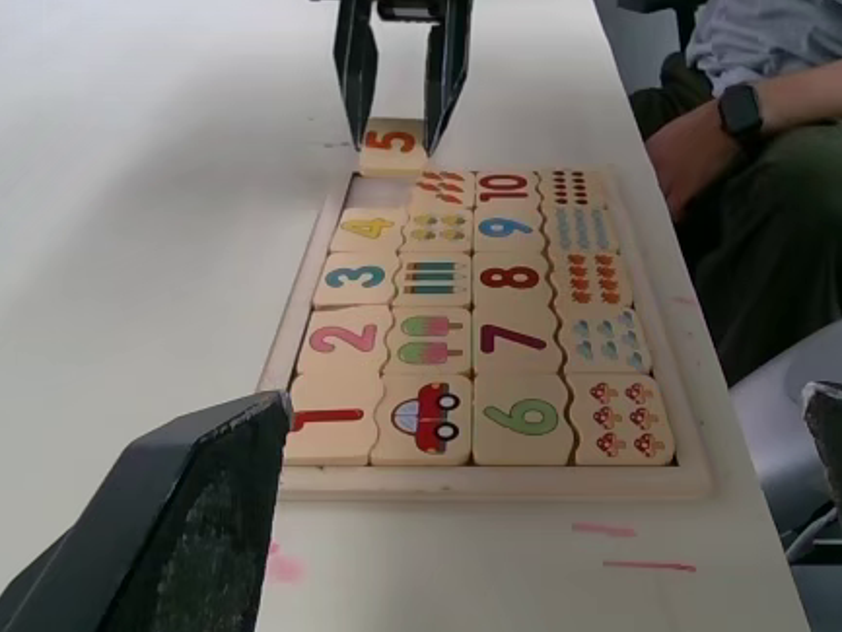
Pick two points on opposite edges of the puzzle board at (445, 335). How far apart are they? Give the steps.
Actual size ~ 13.0 cm
Opposite edges: (277, 335), (664, 335)
Size in pixels = 664 - 277 = 387 px
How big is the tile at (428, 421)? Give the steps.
Actual size ~ 2.7 cm
Opposite edges: (378, 421), (471, 421)
Size in pixels = 471 - 378 = 93 px
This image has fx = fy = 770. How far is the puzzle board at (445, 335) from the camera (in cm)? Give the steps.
Depth = focal length * actual size / size in pixels = 770 * 13.0 / 387 = 25.9 cm
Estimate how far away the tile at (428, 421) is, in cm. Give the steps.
Depth = focal length * actual size / size in pixels = 770 * 2.7 / 93 = 22.4 cm
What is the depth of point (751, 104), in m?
0.787
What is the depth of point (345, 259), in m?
0.291
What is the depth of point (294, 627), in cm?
17.3
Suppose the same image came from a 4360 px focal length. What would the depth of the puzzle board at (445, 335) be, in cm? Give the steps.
Depth = focal length * actual size / size in pixels = 4360 * 13.0 / 387 = 146.5 cm
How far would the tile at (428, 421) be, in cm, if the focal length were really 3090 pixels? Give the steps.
Depth = focal length * actual size / size in pixels = 3090 * 2.7 / 93 = 89.7 cm
